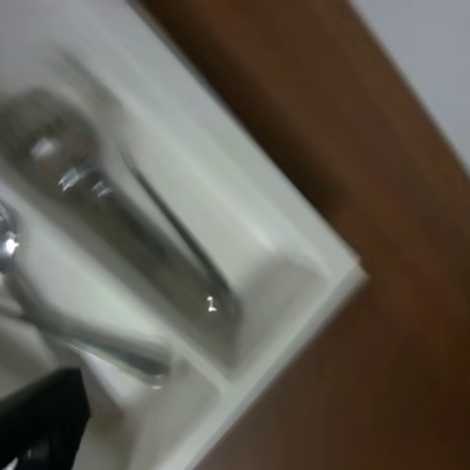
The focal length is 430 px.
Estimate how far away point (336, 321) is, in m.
0.351
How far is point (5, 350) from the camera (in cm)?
26.1
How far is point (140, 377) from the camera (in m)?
0.292
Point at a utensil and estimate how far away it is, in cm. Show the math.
Pixel: (43, 132)
Opposite edges: (9, 102), (238, 302)
Apparent size = sqrt((238 - 9)^2 + (302 - 102)^2) = 304 px
Actual size: about 19.5 cm
Depth = focal length * actual size / apparent size = 430 * 19.5 / 304 = 27.6 cm
